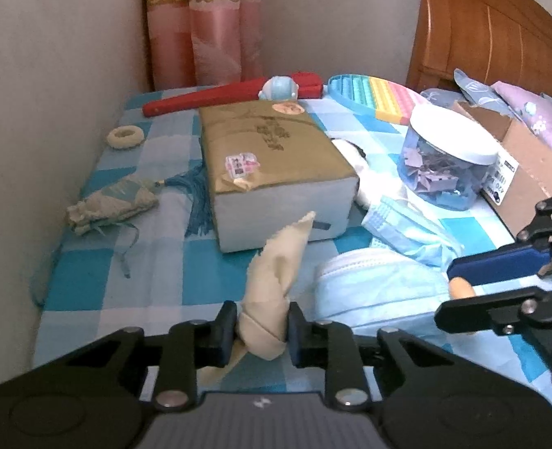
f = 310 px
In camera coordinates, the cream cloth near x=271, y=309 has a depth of five inches.
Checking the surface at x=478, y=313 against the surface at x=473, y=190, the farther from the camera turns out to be the surface at x=473, y=190.
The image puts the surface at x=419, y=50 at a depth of thirty-seven inches.
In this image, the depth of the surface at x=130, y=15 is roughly fifteen inches.
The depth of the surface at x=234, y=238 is eight inches.
